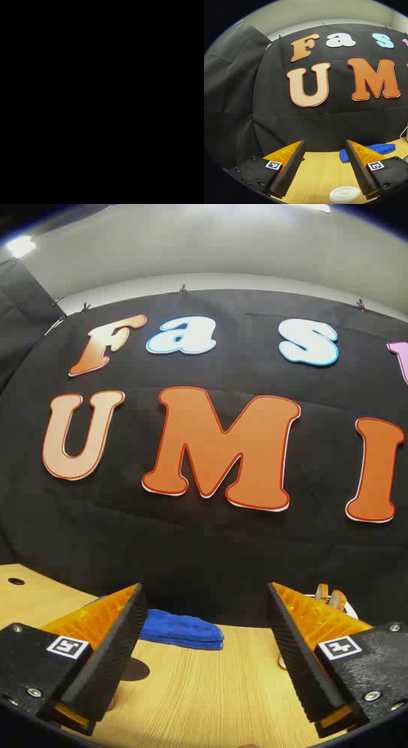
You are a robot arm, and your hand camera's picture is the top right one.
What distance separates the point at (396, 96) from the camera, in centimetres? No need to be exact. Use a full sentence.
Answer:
Seen from the camera, the point at (396, 96) lies at a depth of 36 centimetres.
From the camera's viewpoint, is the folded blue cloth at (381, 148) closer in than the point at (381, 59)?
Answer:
Yep
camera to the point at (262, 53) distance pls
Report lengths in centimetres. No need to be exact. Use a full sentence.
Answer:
The range from the camera to the point at (262, 53) is 78 centimetres.
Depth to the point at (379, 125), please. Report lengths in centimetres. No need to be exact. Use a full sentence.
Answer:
The point at (379, 125) is at a depth of 43 centimetres.
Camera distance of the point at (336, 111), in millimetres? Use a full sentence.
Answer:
Measured from the camera, the point at (336, 111) is 529 millimetres away.
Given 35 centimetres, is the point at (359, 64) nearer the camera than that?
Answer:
Nope
